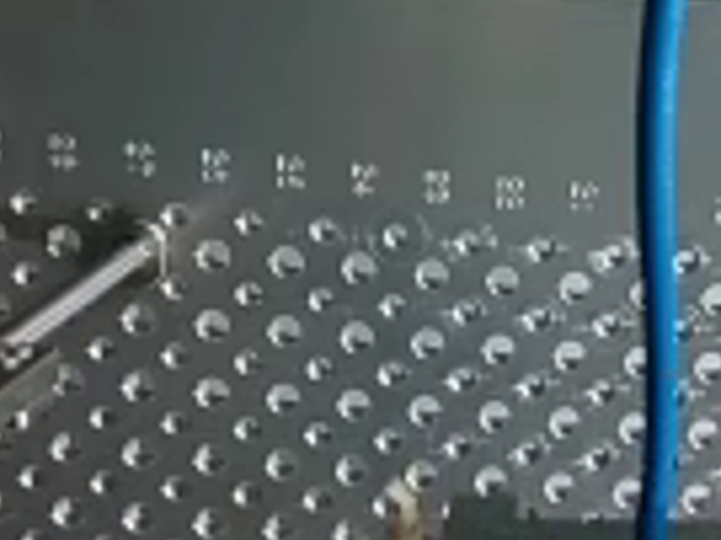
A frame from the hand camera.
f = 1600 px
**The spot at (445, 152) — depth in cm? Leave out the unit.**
44.1

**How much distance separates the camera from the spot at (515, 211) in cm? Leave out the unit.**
44.2

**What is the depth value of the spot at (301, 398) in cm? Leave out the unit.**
46.6

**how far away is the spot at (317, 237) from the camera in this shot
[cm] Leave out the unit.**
45.4

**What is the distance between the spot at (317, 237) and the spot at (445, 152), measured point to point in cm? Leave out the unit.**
4.3

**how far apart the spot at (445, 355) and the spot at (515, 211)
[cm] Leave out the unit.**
4.6

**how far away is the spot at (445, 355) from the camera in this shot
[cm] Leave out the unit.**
45.5

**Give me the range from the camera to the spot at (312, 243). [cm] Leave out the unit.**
45.4

